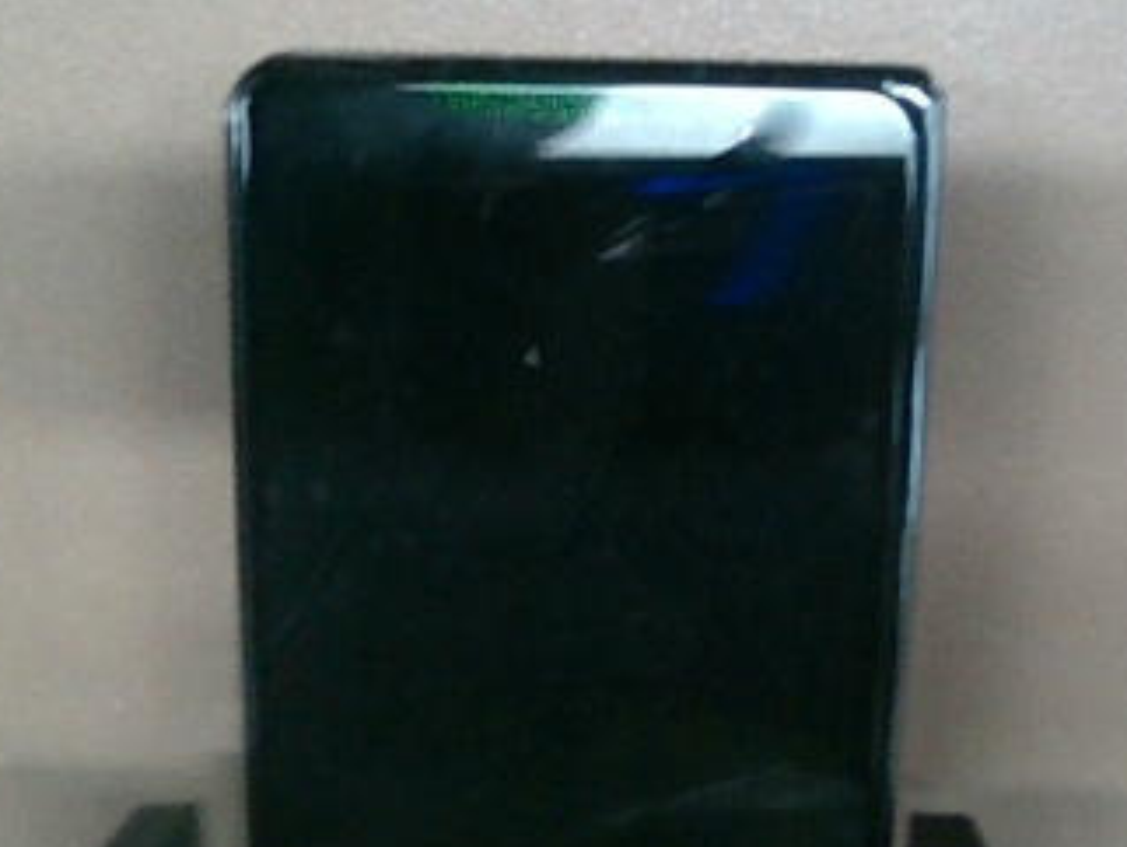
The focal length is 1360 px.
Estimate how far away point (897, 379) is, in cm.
13.4
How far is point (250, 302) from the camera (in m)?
0.135
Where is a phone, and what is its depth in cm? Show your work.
Location: (582, 316)
Edge pixels: (246, 628), (901, 628)
Size in the image = 901 - 246 = 655 px
Actual size: about 6.8 cm
Depth = focal length * actual size / size in the image = 1360 * 6.8 / 655 = 14.1 cm
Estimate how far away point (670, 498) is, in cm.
13.7
